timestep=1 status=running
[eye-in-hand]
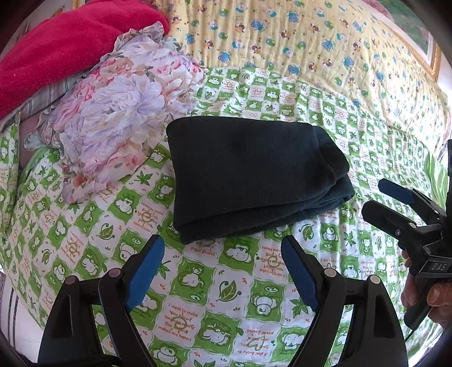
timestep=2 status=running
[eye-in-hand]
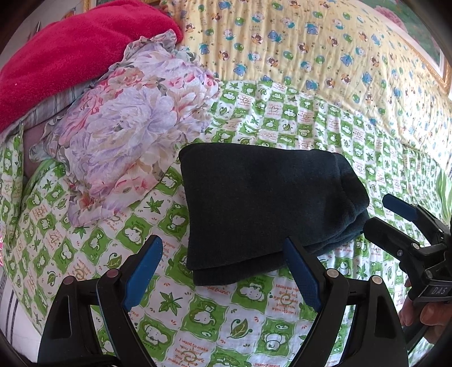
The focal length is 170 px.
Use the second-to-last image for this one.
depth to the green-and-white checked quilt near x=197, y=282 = 0.16 meters
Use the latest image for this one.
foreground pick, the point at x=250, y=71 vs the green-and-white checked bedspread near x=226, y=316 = The green-and-white checked bedspread near x=226, y=316
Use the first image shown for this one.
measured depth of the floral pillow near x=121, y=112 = 0.25 meters
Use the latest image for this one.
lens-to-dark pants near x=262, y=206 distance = 0.17 meters
